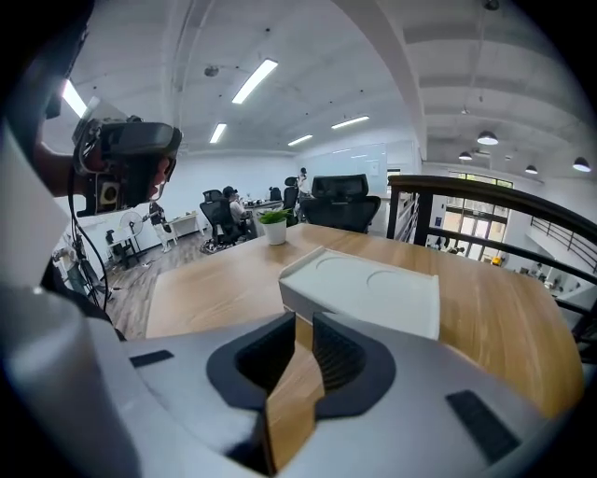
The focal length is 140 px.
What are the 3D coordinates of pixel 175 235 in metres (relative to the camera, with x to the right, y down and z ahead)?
(-4.372, -0.275, 4.075)

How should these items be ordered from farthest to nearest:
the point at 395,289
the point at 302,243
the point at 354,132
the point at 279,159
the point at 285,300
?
the point at 279,159, the point at 354,132, the point at 302,243, the point at 285,300, the point at 395,289

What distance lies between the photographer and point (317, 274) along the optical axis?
25.3cm

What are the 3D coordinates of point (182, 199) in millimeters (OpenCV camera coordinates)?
(-3906, -1483, 3825)

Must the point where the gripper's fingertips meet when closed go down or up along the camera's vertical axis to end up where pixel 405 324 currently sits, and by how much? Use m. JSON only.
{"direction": "down", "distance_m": 0.045}

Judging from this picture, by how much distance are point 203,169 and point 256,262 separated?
5.444 m

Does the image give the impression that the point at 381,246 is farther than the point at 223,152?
No

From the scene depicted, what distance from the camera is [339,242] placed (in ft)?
1.828

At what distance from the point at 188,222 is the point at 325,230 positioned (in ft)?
17.928

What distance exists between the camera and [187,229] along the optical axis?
14.154 feet

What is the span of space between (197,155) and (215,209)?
3.875m

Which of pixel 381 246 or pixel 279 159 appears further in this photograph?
pixel 279 159

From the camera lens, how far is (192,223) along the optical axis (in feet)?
14.378

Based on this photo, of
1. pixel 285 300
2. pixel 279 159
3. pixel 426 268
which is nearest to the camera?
pixel 285 300

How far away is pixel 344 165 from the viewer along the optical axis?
15.003 feet

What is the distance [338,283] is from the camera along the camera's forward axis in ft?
0.737

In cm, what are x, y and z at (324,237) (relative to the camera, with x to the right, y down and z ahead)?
(11.4, -2.6, 62.5)

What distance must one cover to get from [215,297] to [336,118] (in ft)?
19.899

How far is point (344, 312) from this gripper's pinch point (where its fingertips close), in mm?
99

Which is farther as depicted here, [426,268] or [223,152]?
[223,152]

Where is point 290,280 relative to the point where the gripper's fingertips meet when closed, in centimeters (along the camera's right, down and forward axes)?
(-0.7, 1.3, 13.8)

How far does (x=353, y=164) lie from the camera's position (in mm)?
4395

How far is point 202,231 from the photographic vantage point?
442.5 centimetres

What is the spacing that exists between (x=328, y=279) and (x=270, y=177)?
617.9cm

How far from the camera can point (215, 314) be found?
10.48 inches

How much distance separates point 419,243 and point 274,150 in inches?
254.48

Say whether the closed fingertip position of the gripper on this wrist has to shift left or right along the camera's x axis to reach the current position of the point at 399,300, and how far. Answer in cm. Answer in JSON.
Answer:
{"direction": "right", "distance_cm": 15.1}
